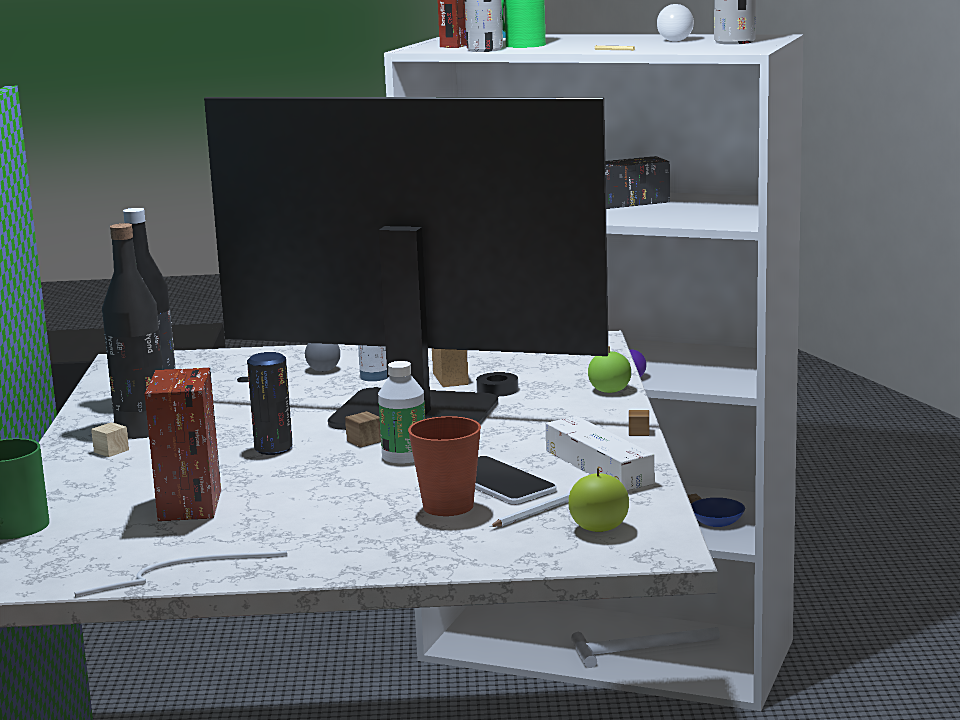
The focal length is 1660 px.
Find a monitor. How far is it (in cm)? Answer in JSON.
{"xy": [413, 228], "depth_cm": 232.0}
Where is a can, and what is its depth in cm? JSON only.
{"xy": [270, 403], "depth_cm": 225.1}
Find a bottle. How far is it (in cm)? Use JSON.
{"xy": [399, 412], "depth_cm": 220.4}
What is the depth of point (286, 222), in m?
2.38
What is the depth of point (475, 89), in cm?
331.5
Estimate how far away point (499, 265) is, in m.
2.31
